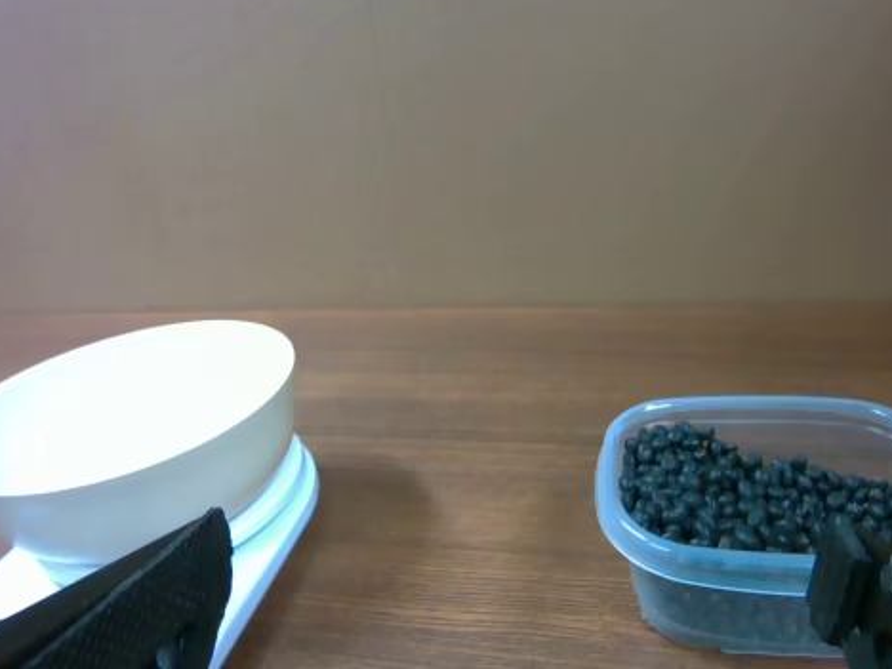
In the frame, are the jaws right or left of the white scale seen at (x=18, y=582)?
right
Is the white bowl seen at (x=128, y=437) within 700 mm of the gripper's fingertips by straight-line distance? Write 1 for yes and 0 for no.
1
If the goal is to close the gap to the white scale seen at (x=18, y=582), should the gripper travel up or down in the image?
down
